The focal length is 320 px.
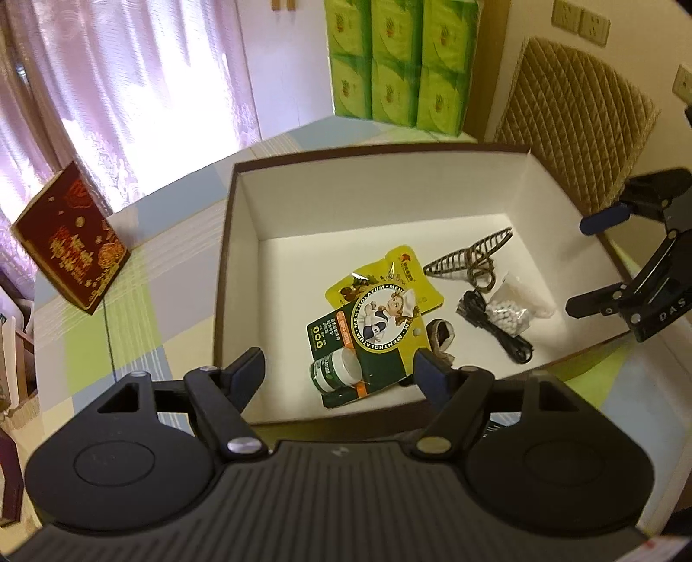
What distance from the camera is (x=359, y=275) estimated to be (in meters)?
0.335

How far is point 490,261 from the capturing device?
1.080 ft

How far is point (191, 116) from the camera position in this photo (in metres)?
1.129

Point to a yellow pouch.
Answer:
(401,276)

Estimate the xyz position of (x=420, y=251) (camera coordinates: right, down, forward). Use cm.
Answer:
(9.6, -2.7, 37.2)

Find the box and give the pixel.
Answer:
(241, 276)

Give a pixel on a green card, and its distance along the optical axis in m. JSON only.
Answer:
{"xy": [372, 342], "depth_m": 0.272}

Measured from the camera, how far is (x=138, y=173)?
1.161m

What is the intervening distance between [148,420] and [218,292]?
15.6 centimetres

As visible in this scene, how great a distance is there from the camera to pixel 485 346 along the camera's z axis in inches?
11.59

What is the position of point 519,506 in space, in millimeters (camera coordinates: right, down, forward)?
(31, 40, 38)

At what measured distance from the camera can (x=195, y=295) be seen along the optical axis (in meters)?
0.345

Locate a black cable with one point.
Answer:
(497, 328)

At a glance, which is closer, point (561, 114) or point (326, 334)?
point (326, 334)

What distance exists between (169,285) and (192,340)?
87mm

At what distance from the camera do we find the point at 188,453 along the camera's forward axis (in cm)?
5.3

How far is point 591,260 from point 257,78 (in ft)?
4.194

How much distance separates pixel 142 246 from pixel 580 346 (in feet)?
1.849

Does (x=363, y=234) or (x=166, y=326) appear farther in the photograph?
(x=363, y=234)

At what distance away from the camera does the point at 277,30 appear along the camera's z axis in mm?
771

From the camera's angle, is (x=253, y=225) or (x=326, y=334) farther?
(x=253, y=225)
